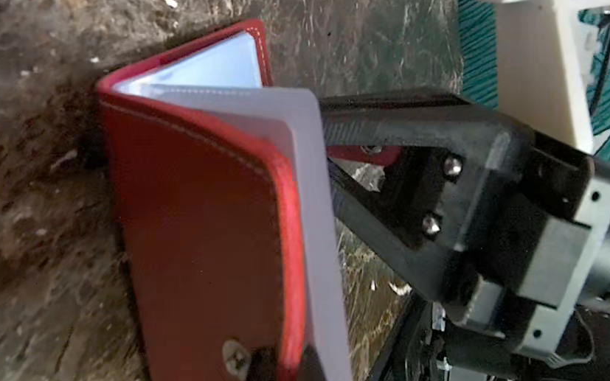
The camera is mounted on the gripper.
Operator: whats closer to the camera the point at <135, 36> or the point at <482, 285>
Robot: the point at <135, 36>
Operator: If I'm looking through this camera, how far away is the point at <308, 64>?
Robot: 9 in
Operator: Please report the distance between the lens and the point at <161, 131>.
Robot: 4 in
